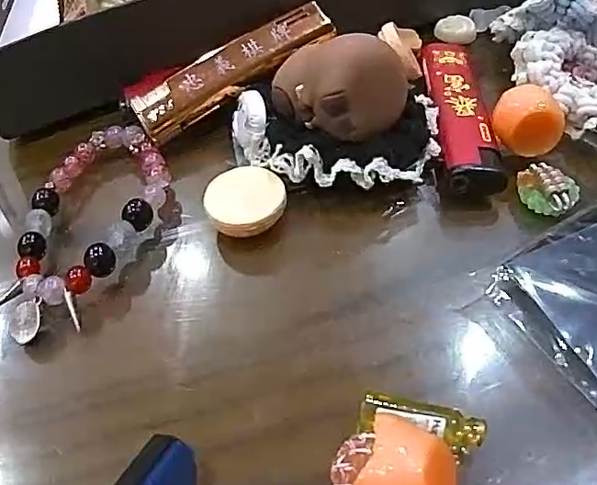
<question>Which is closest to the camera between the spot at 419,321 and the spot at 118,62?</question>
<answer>The spot at 419,321</answer>
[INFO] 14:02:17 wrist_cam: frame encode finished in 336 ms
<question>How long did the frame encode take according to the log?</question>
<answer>336 ms</answer>
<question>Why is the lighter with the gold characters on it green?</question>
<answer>It's actually red, with a black end.</answer>
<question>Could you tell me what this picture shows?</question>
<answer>A shiny dark tabletop holds an assortment of small items, including a beaded bracelet, a lighter, a small bottle, a brown rounded figure and some crocheted pieces.</answer>
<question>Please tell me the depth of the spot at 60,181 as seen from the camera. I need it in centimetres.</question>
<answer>18.4cm</answer>
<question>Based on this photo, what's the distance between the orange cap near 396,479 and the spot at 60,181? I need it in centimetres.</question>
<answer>14.9cm</answer>
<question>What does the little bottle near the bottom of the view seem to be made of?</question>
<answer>It looks like yellowish see-through glass or plastic.</answer>
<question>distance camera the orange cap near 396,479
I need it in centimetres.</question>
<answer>9.5cm</answer>
